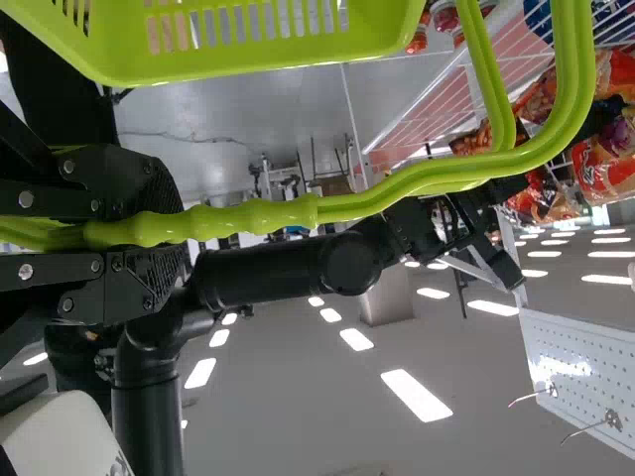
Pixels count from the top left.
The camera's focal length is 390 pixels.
Prompt: is the camera less than 20 cm away from the surface at (147, 21)
True or false?
Response: False

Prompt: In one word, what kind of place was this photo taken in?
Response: Store

Prompt: Which would the camera see as farther away: the surface at (199, 306) or the surface at (169, 23)?
Response: Between the surface at (199, 306) and the surface at (169, 23), the one lying at greater depth is the surface at (199, 306).

Prompt: Please tell me the depth of the basket handles at pixel (357, 207) as seen from the camera. Use centimeters.
Response: From the viewpoint of this photo, the basket handles at pixel (357, 207) are 16.1 cm away.

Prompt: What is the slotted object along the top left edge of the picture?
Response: A lime green plastic basket

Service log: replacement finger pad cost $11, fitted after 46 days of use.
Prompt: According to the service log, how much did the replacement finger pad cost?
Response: The replacement finger pad cost $11.

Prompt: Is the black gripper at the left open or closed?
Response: Closed, gripping something green

